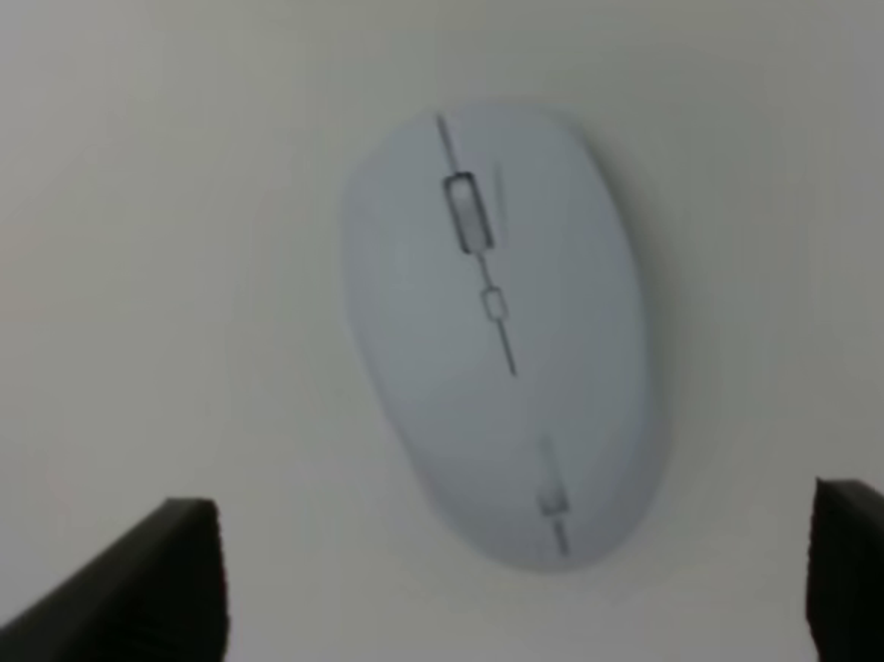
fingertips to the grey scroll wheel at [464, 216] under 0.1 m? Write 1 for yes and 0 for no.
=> 1
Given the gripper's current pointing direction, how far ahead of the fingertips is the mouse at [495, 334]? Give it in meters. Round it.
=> 0.07 m
